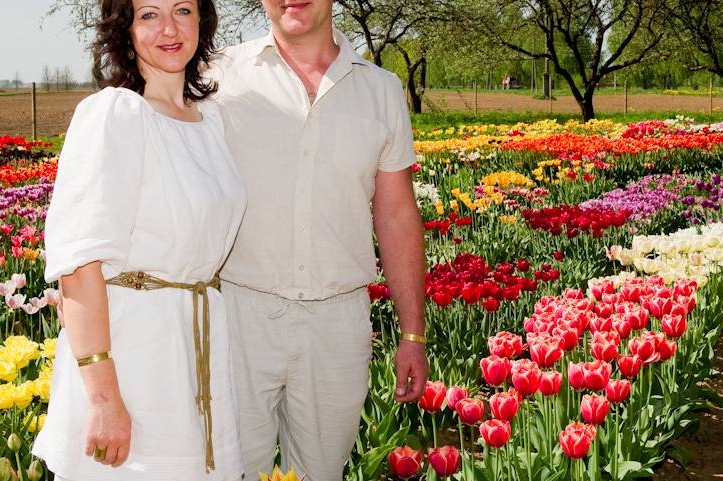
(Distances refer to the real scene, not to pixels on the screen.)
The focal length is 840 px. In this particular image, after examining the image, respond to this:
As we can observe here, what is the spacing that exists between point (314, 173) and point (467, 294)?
158 cm

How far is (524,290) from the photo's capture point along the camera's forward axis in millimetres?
4412

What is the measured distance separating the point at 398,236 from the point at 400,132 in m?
0.32

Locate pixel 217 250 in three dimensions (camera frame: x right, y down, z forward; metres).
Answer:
(-0.31, 0.02, 1.82)

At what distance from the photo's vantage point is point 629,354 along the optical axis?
10.0 feet

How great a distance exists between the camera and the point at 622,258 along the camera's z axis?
4699 mm

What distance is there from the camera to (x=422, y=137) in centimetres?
1702

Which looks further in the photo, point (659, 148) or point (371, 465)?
point (659, 148)

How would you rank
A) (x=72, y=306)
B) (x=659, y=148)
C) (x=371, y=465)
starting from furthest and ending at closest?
(x=659, y=148) > (x=371, y=465) > (x=72, y=306)

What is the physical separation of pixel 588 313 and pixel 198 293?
1733mm

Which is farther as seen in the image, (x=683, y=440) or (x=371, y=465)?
(x=683, y=440)

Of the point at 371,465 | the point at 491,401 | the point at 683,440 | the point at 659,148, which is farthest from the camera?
the point at 659,148

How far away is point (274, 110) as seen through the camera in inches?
93.0

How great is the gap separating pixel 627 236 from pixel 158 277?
5185mm

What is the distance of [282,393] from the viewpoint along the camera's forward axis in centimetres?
250

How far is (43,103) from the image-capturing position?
4895cm

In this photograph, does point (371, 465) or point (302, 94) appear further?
point (371, 465)

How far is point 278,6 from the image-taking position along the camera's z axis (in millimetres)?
2359

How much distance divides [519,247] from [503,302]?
1.60m

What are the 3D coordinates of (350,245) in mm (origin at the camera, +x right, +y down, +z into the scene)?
(-32, 14, 2429)

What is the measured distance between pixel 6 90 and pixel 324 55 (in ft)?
272

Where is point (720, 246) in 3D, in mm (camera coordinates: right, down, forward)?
(2081, 34, 4880)

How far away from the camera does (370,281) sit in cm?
257
